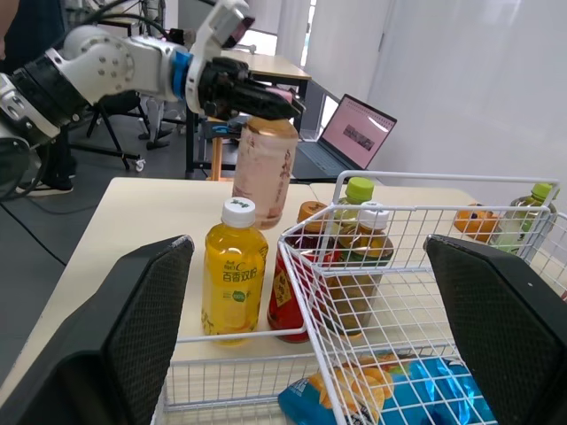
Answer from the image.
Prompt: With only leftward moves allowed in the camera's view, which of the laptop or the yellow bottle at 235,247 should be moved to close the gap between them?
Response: the laptop

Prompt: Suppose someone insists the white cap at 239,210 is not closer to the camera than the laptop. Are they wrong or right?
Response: wrong

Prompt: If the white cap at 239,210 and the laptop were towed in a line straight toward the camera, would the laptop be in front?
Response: no

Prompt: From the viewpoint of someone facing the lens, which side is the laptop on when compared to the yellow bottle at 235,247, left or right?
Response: left

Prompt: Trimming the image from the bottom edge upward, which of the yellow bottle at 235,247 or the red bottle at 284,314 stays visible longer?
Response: the yellow bottle

